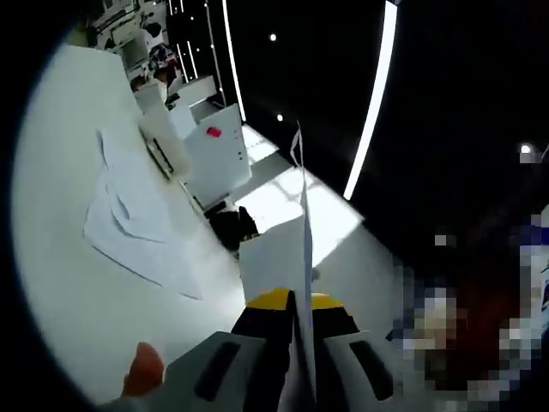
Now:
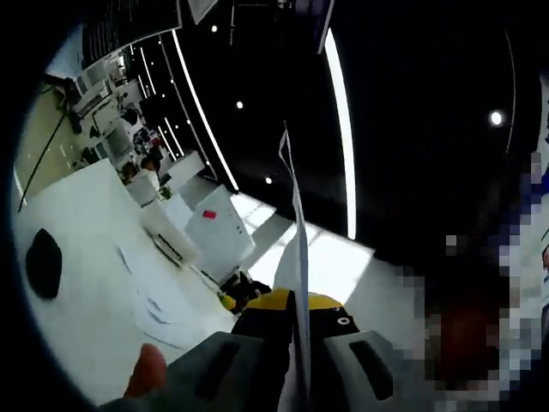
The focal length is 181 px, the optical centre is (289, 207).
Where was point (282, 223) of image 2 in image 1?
[281, 163]
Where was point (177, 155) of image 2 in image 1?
[191, 78]
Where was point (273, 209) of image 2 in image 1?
[275, 148]
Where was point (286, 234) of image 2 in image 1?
[282, 175]
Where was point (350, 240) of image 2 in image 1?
[344, 200]
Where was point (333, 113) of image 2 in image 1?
[368, 73]
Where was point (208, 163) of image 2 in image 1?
[220, 89]
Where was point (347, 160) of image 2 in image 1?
[370, 120]
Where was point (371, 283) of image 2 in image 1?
[353, 249]
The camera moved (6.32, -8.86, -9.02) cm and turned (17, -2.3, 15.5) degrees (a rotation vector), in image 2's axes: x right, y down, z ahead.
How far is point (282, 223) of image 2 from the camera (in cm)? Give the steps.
Match in image 1: (281, 163)
Lens distortion: small
Corrected for the turn = (281, 163) rotated by (-17, 2.3, -15.5) degrees = (284, 220)
Shift in y = 220 - 223 = -3 px, too small to triangulate
Depth ~ 411.4 cm
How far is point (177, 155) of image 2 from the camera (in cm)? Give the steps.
Match in image 1: (191, 78)
Lens distortion: too large to triangulate
Depth ~ 609.3 cm
